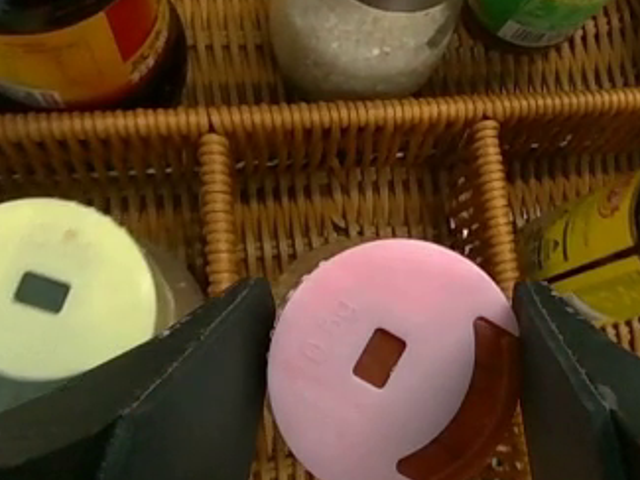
**I want to know how far the spot at pixel (158, 431) is from the camera.
a: 5.2cm b: 13.9cm c: 8.5cm**
c

**Along the viewing direction, how far away is the spot at pixel (589, 408)?
a: 8.0cm b: 4.7cm**
a

**How much distance separates the camera from the spot at pixel (369, 343)?
a: 6.2cm b: 12.7cm**
b

